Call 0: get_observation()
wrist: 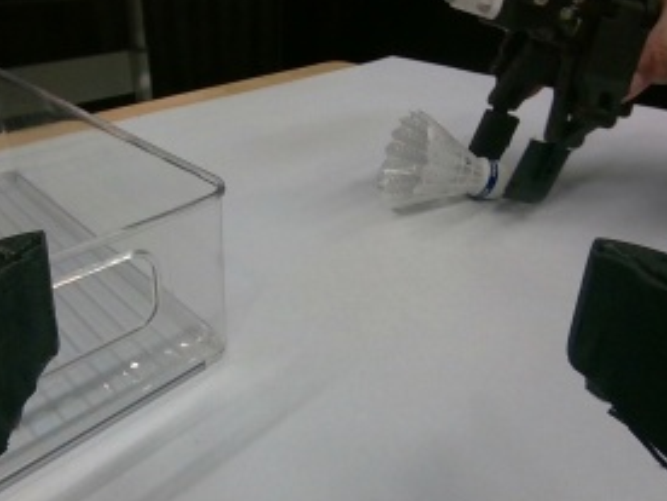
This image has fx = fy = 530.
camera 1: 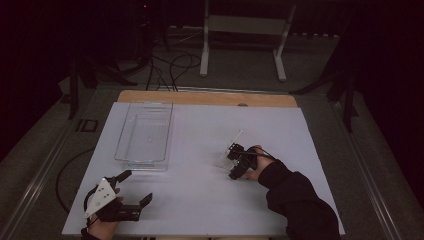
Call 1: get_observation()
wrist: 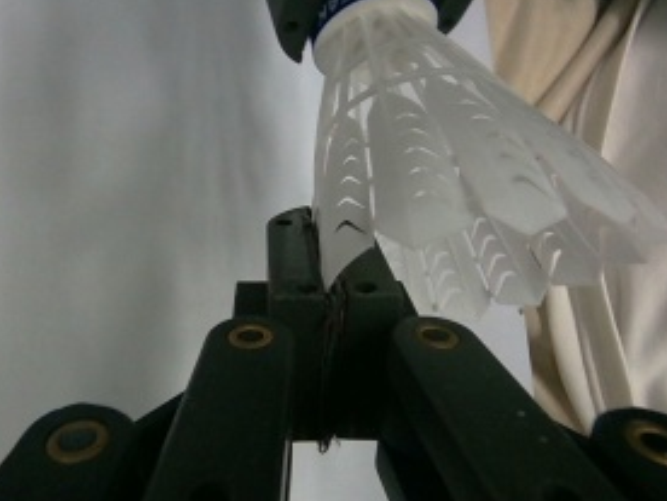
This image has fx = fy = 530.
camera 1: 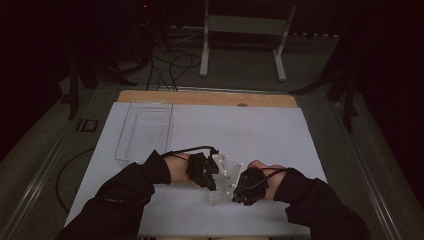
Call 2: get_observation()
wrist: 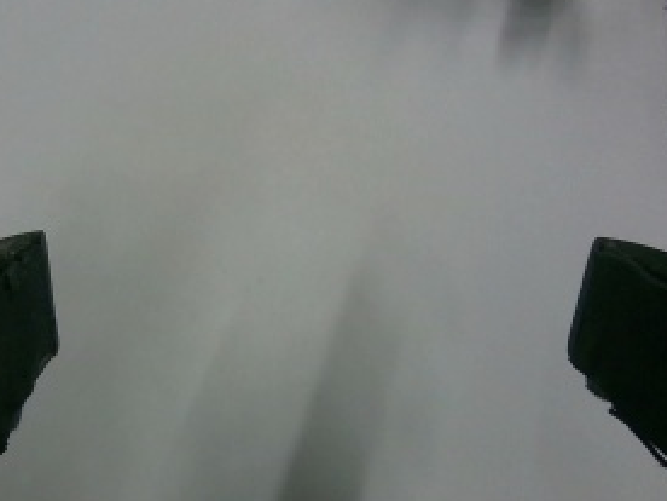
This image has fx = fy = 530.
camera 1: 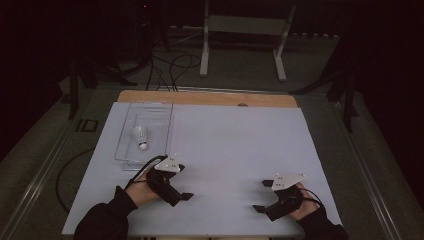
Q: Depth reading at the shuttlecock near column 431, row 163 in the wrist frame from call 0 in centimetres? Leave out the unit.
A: 33.1
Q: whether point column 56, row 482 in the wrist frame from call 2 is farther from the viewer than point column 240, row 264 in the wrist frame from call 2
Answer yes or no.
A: no
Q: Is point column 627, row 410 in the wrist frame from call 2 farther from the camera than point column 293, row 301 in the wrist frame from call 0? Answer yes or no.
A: no
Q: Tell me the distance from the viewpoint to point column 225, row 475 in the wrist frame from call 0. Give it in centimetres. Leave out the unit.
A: 17.4
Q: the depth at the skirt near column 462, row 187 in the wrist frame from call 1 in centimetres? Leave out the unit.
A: 7.8
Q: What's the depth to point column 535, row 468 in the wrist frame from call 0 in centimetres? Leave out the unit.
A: 19.1
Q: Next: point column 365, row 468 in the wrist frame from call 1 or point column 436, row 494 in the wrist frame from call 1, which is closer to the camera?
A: point column 436, row 494 in the wrist frame from call 1
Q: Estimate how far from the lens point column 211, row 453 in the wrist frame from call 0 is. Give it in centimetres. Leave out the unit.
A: 18.0
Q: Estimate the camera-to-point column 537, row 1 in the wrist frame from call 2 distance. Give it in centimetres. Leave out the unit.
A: 27.4
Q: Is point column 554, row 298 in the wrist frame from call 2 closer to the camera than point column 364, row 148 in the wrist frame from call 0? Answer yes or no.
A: yes
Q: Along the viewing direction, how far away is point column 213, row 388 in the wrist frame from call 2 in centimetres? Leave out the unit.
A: 14.6
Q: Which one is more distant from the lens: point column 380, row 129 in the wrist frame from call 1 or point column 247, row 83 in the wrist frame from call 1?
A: point column 247, row 83 in the wrist frame from call 1
